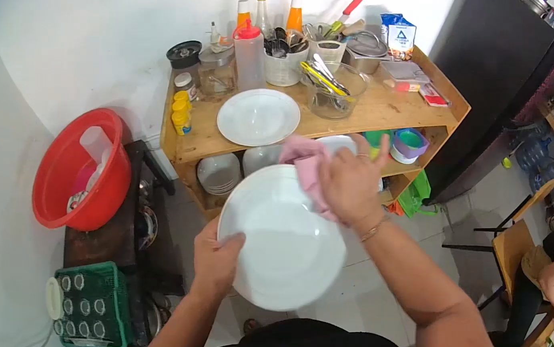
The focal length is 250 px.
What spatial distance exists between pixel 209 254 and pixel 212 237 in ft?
0.080

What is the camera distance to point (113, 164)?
0.747 metres

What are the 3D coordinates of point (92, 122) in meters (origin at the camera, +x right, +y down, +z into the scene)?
(-0.858, -0.263, 0.886)

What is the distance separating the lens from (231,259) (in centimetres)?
30.6

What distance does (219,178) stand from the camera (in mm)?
910

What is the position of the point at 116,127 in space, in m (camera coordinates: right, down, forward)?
(-0.632, -0.199, 0.806)

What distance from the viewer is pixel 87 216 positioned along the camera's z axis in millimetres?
684

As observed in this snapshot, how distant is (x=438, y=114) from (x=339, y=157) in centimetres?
64.3

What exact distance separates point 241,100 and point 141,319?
2.632 ft

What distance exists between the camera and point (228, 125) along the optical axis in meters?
0.664

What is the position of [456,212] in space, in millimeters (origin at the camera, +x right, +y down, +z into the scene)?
(1268, 241, 1394)

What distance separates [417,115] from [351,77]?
0.263 meters

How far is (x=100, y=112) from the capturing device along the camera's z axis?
0.870 m

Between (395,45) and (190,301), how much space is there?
40.76 inches

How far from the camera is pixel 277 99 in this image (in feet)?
2.196

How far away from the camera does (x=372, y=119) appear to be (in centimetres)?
72.7

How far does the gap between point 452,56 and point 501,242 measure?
982 millimetres

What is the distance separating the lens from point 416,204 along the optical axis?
1.415 meters
